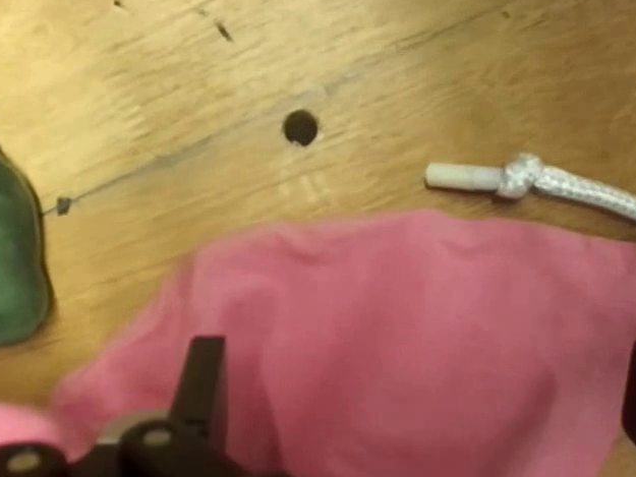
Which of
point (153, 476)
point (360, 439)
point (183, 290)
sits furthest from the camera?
point (183, 290)

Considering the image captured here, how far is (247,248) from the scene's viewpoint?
0.656 feet

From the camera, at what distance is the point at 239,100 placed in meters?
0.20

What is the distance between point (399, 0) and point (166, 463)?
0.14 meters

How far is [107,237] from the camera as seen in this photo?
0.21 metres

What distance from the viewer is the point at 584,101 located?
0.663 feet

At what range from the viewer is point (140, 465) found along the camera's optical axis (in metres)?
0.11

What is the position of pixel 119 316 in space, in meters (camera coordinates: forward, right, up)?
(0.206, -0.056, -0.022)

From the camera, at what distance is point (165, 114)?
20.5cm

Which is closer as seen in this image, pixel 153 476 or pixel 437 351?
pixel 153 476

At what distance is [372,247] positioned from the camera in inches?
7.70

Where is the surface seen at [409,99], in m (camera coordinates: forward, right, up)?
(0.203, 0.024, 0.037)

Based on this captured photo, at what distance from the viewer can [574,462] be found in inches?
7.58

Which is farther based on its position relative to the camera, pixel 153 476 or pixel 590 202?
pixel 590 202

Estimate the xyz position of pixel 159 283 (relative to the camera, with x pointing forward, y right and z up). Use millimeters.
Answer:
(205, -44, -13)

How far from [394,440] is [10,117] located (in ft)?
0.45

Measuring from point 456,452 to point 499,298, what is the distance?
0.04 metres

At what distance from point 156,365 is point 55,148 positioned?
6.7cm

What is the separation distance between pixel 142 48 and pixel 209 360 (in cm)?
10.2

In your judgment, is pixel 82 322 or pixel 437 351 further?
pixel 82 322

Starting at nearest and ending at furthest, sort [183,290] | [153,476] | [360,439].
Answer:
[153,476]
[360,439]
[183,290]

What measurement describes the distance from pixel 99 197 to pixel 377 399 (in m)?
0.09

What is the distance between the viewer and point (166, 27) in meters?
0.20
